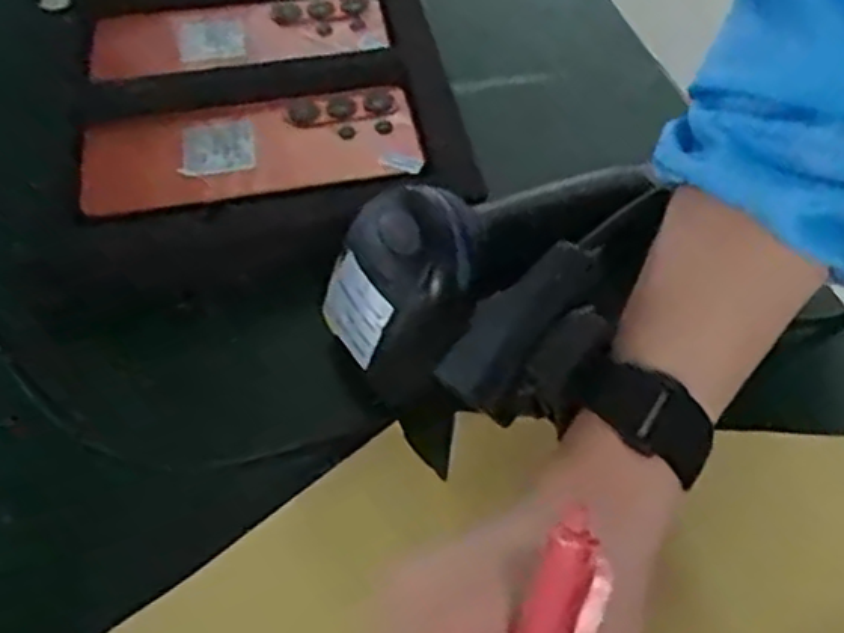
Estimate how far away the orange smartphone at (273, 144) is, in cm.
49.6
